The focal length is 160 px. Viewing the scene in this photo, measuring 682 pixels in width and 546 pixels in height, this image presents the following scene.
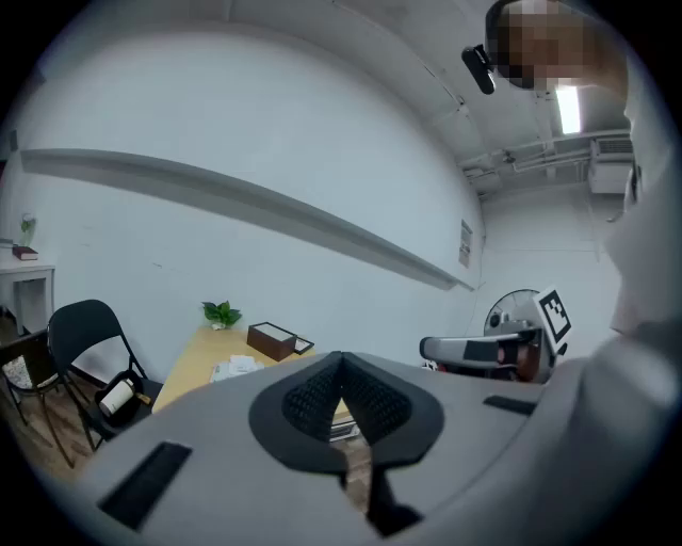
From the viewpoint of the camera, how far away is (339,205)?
0.906m

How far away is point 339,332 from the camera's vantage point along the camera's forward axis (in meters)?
1.135

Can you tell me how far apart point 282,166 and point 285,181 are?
3.54 inches

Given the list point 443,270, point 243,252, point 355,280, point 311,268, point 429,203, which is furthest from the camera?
point 443,270

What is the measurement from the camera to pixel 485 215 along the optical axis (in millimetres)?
2360

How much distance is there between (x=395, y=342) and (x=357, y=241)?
1.047m

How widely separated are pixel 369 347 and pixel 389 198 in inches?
47.60

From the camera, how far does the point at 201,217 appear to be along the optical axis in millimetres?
684

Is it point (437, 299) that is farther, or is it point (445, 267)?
point (437, 299)

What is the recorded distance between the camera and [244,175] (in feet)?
2.104

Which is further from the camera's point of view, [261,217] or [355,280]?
[355,280]

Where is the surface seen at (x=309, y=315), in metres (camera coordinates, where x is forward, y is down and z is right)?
(1.018, 0.280, -0.209)

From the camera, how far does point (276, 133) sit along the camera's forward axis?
696 mm

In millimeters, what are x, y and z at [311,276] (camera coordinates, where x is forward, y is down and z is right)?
(1016, 28, -192)

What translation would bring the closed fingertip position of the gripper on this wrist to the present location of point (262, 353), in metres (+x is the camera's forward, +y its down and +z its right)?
(0.540, 0.320, -0.370)

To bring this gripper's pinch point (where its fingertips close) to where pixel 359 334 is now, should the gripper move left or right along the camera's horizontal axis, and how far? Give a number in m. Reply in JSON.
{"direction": "right", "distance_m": 0.136}

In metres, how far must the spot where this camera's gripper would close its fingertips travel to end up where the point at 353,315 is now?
1.117

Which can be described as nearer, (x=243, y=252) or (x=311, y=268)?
(x=243, y=252)

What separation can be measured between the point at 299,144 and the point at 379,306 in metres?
1.296

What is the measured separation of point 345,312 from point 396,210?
0.871 m

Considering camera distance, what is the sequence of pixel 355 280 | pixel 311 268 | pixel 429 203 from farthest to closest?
pixel 429 203 → pixel 355 280 → pixel 311 268

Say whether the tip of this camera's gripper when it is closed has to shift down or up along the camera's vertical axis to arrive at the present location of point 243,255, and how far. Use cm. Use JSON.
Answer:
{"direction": "up", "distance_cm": 14.8}

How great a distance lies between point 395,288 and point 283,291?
96.3 cm

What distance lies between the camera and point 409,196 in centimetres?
124.4

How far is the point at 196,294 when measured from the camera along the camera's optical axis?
691 millimetres

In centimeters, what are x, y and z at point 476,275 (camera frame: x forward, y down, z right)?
(219.5, 5.5, 222.9)

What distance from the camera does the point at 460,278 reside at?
1.820m
